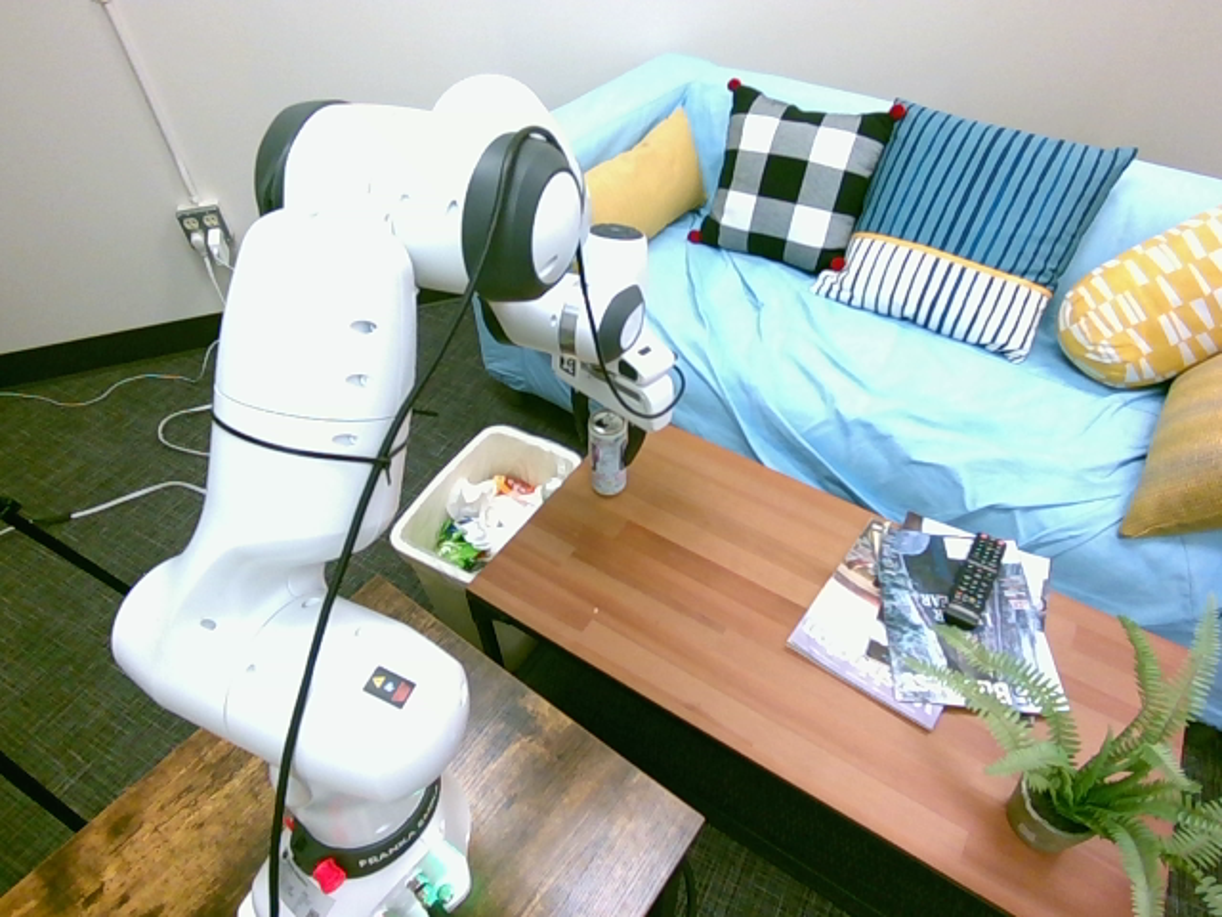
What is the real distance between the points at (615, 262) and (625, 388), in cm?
19.2
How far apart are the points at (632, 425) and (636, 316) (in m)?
0.199
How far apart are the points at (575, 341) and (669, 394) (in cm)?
18.5
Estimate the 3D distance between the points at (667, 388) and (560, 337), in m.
0.187
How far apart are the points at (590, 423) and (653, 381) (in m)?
0.190
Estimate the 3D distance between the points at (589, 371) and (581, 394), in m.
0.058
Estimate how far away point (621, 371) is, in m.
0.966
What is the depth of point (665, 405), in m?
0.992
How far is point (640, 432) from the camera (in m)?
1.059
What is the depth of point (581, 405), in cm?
110.5
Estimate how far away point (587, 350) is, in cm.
85.9
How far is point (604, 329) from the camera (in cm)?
83.9
